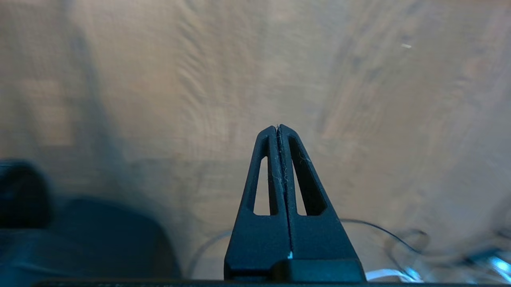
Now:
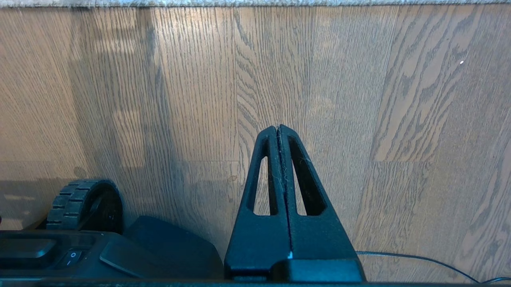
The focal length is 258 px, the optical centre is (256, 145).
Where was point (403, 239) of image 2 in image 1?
[341, 207]
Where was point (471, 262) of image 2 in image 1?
[394, 222]
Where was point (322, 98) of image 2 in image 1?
[273, 75]
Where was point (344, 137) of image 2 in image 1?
[294, 116]
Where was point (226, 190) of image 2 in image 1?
[172, 168]
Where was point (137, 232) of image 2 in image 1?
[70, 218]
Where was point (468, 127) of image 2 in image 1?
[406, 108]
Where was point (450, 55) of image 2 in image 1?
[399, 38]
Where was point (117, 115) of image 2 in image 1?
[31, 86]
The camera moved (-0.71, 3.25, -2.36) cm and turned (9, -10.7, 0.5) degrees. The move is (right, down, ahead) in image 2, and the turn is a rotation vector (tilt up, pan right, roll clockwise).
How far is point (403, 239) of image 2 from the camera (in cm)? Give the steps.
In image 1: (341, 207)
Lens distortion: small
With the camera's turn undone = (341, 207) rotated by (-9, 10.7, -0.5) degrees = (406, 259)
Disparity in y = 259 - 239 = 20 px
Pixels from centre = 259 - 145 = 114 px
Depth = (focal length * move down - pixels from centre * move ahead) / disparity = (258 * 3.25 - 114 * (-2.36)) / 20 = (838.5 - (-269.04)) / 20 = 1107.54 / 20 = 55.4 cm
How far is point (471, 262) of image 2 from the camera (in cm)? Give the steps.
In image 1: (394, 222)
Lens distortion: small
With the camera's turn undone = (394, 222) rotated by (-9, 10.7, -0.5) degrees = (478, 282)
Disparity in y = 282 - 262 = 20 px
Pixels from centre = 282 - 145 = 137 px
Depth = (focal length * move down - pixels from centre * move ahead) / disparity = (258 * 3.25 - 137 * (-2.36)) / 20 = (838.5 - (-323.32)) / 20 = 1161.82 / 20 = 58.1 cm
